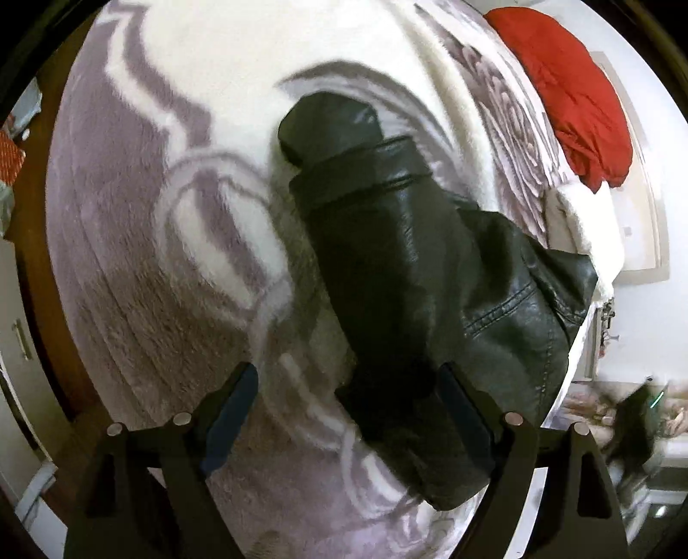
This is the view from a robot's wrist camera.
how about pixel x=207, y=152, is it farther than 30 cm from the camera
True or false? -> false
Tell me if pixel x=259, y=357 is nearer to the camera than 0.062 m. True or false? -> false
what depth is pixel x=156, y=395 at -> about 12.0 cm
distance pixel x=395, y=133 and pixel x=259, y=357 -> about 20.2 cm
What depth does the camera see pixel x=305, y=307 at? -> about 16.9 cm
